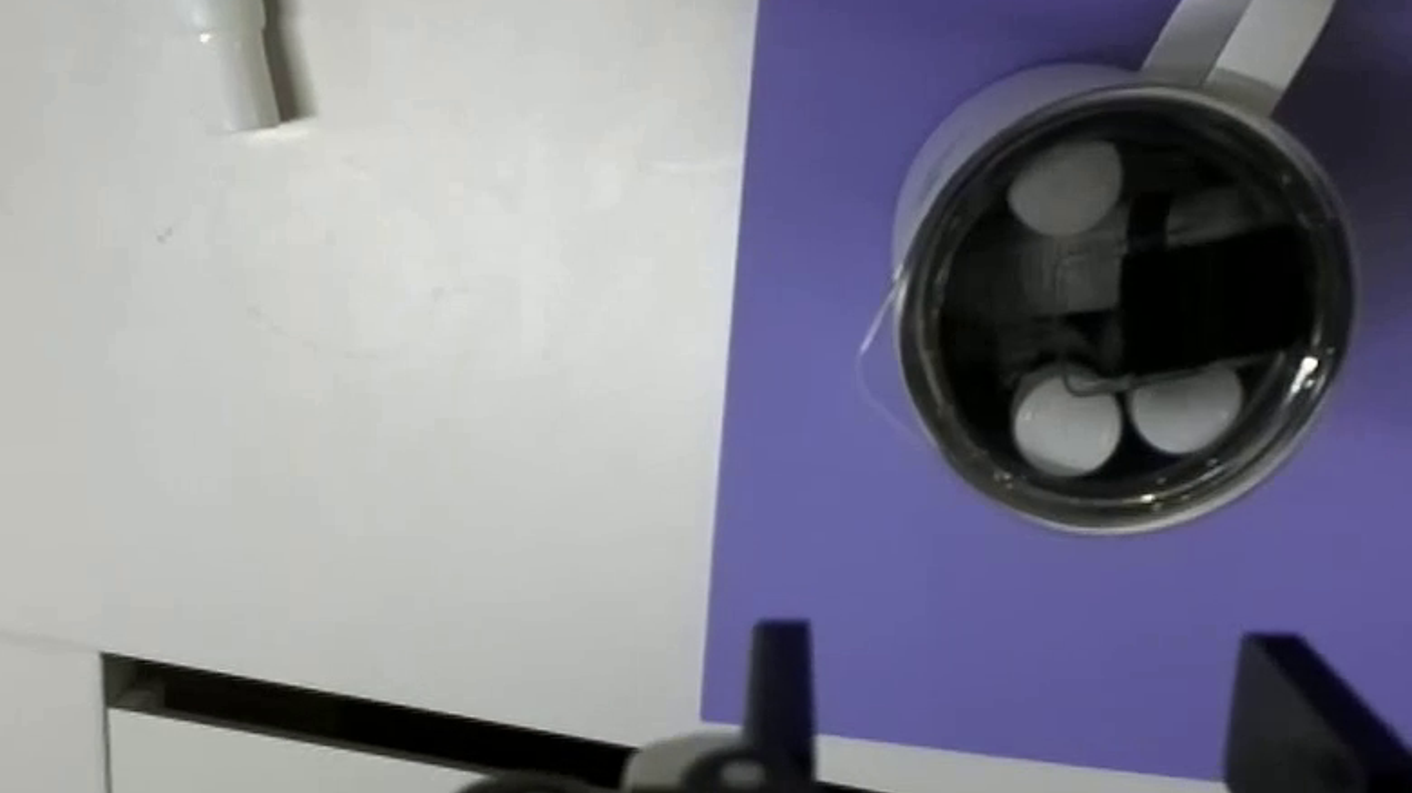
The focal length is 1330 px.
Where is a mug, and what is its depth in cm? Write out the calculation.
Position in the image: (1195, 102)
Edge pixels: (895, 255), (1345, 230)
Apparent size = sqrt((1345 - 895)**2 + (255 - 230)**2) = 451 px
True size ~ 8.1 cm
Distance = focal length * true size / apparent size = 1330 * 8.1 / 451 = 23.9 cm
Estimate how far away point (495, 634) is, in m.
0.396
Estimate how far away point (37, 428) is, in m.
0.379
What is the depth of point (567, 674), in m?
0.399
